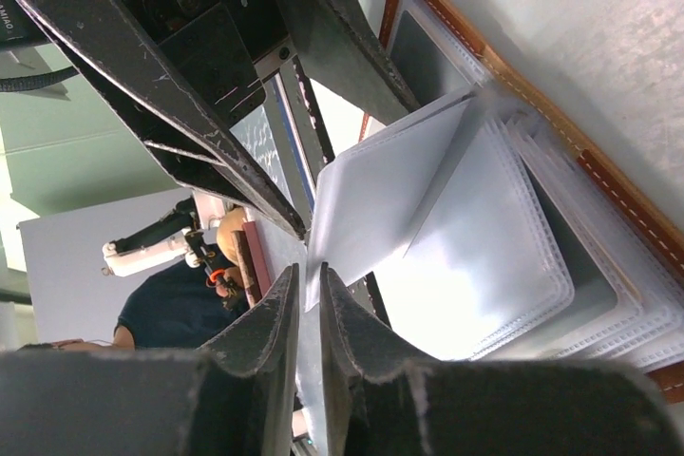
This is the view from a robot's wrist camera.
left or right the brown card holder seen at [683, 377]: right
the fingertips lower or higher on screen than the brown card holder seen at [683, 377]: higher
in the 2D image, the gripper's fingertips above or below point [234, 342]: above
